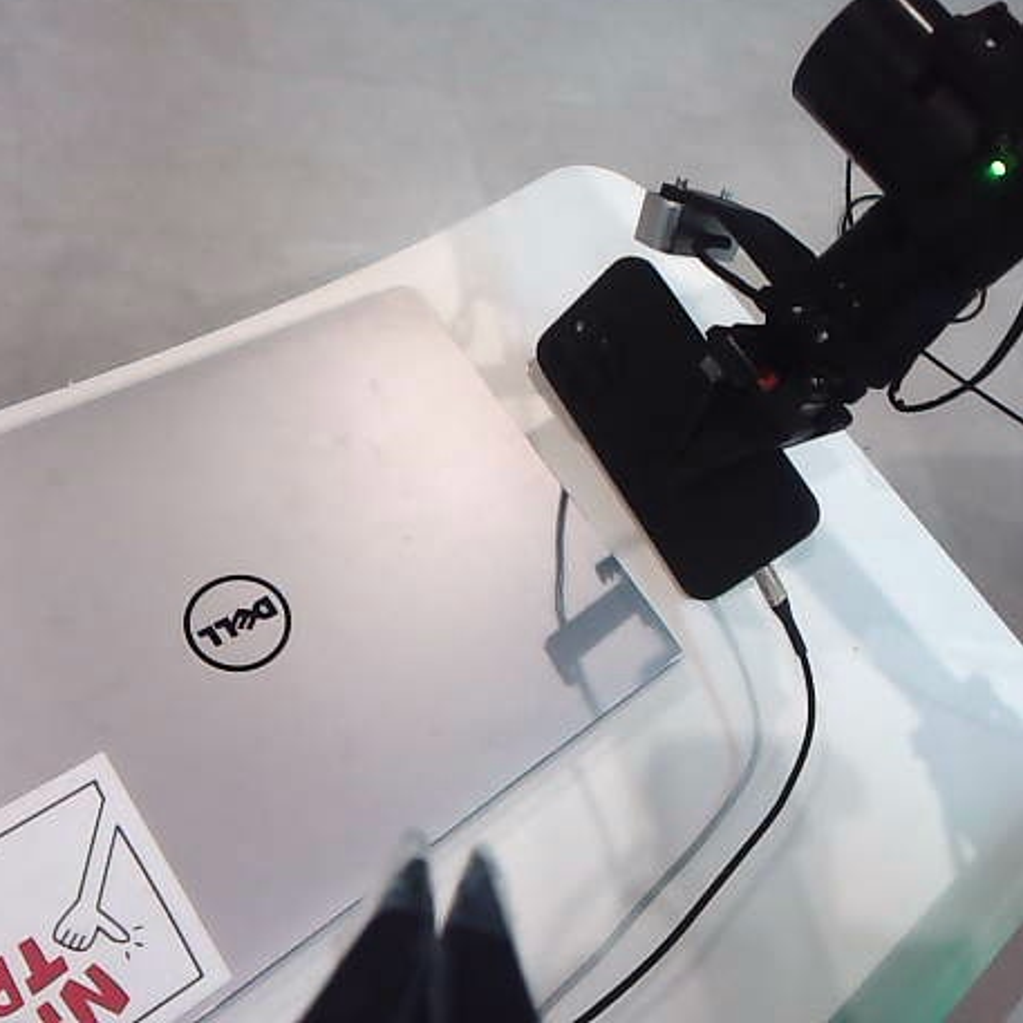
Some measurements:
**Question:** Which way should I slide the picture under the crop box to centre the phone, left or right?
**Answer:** Left

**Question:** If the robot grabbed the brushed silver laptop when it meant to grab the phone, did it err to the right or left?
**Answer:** Left

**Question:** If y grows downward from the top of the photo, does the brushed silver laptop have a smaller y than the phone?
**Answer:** No

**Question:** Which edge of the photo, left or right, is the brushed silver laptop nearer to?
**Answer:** Left

